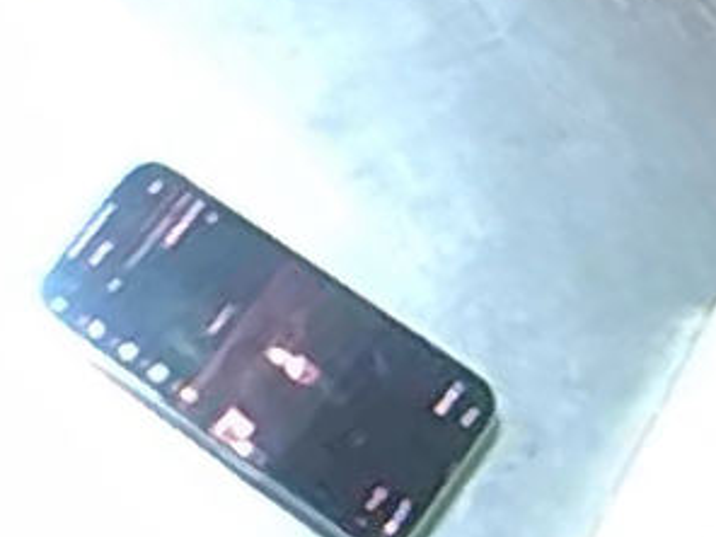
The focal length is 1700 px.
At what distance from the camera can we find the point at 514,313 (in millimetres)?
572

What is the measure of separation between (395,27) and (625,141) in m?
0.089

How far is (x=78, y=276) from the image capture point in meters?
0.541

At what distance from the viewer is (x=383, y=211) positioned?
586 mm

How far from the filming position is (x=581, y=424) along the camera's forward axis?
1.849 feet

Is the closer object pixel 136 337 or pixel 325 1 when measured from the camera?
pixel 136 337

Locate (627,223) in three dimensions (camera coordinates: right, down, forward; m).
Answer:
(0.090, -0.015, 0.589)

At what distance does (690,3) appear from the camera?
626 mm

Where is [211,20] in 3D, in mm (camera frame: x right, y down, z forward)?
(-52, -88, 604)

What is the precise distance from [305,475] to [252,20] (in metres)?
0.170

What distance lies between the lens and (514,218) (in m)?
0.587

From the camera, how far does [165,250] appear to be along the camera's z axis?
1.816 feet

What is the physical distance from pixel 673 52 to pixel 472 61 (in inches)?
2.80

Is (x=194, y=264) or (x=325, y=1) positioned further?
(x=325, y=1)

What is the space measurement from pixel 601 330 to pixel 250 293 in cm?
11.7

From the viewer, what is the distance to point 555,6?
2.029ft

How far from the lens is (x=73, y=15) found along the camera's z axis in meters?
0.603

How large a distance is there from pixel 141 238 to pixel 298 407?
77 millimetres

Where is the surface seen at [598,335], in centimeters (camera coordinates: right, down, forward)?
(7.9, 2.2, 57.2)

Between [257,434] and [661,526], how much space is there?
0.126 m
